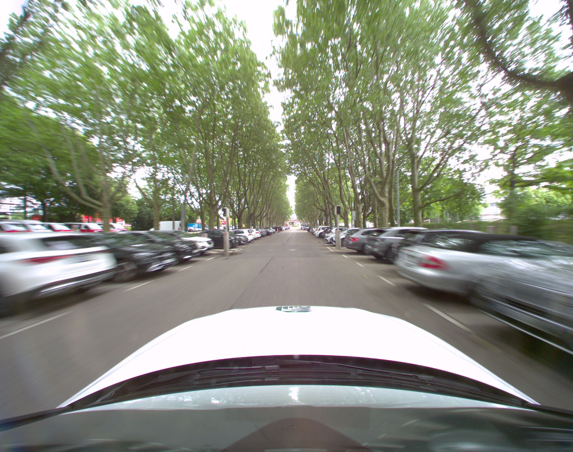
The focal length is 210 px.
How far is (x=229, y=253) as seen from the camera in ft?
46.5

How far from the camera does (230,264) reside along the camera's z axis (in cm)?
907

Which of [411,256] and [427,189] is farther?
[427,189]

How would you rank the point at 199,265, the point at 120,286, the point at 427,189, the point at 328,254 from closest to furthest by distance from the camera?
the point at 120,286
the point at 199,265
the point at 328,254
the point at 427,189

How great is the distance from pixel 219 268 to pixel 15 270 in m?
4.98

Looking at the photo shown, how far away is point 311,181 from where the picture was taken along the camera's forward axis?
2055 inches

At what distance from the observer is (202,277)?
6675mm

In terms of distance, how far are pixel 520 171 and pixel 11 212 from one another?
7414 centimetres

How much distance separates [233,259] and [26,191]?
142 feet

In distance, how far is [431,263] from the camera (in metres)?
4.28

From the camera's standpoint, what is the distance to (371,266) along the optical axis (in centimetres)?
804

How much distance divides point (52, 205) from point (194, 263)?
46.8 meters

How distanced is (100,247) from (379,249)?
922 centimetres

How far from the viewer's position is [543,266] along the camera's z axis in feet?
8.57

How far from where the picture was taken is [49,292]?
14.0 feet

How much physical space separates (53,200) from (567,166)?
68.1 meters

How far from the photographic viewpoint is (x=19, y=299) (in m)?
4.11

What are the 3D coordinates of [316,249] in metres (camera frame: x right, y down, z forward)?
(1.76, 1.62, 14.32)

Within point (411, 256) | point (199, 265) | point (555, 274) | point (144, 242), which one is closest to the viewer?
point (555, 274)

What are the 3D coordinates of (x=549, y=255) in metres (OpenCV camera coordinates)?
(3.84, 0.45, 3.18)

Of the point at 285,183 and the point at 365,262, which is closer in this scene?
the point at 365,262

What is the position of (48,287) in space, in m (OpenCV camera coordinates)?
(-4.80, 1.22, 4.26)
